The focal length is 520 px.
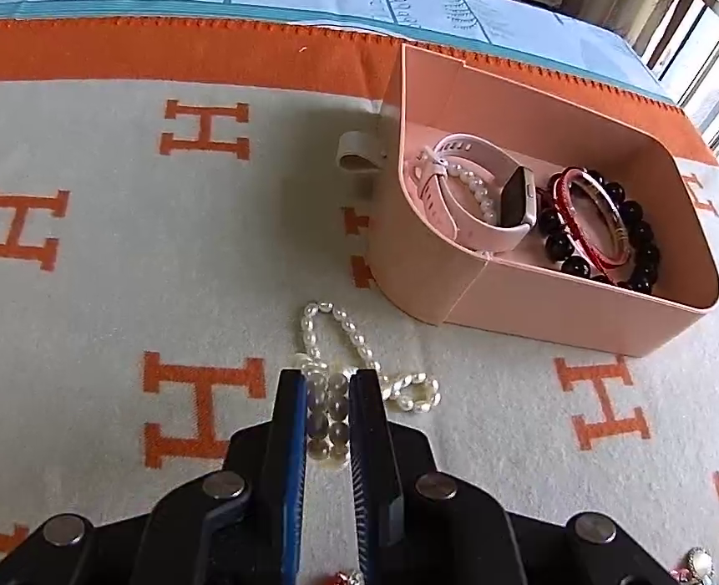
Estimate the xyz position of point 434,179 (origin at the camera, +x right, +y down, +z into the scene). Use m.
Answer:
(0.034, -0.050, 0.226)

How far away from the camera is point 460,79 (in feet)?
0.834

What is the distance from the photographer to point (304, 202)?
235 millimetres

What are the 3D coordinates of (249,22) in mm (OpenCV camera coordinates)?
(-72, -180, 305)

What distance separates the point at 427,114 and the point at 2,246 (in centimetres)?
22.9

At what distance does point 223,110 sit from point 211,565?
240mm

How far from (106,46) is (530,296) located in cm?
28.1

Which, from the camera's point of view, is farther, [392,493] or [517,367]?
[517,367]

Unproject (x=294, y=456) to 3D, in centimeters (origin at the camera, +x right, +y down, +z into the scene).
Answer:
(-1.2, 3.0, 9.0)

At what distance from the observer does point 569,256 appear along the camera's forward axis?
0.240 metres

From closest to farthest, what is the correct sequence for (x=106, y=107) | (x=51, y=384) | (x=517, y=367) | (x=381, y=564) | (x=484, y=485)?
(x=381, y=564)
(x=51, y=384)
(x=484, y=485)
(x=517, y=367)
(x=106, y=107)

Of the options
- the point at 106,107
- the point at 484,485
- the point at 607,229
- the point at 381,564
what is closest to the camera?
the point at 381,564

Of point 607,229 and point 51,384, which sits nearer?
point 51,384

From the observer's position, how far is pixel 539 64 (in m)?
0.370

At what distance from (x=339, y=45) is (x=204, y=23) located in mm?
92

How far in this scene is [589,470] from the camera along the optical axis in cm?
19.6

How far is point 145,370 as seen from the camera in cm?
17.6

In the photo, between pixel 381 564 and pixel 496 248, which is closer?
pixel 381 564

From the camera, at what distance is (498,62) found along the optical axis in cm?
35.0

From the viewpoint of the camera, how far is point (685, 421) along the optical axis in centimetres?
22.1

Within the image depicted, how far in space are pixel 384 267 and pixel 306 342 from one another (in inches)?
1.75

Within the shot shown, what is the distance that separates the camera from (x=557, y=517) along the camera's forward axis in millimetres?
182

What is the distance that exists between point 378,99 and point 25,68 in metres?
0.221
